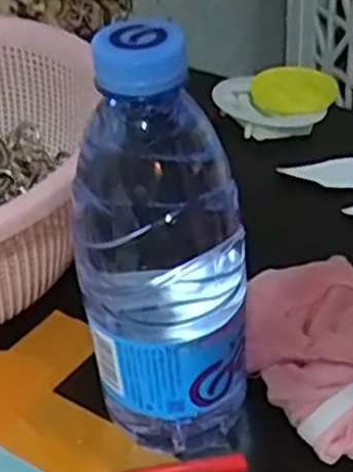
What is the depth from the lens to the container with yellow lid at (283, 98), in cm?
57.9
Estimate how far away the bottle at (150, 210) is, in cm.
30.6
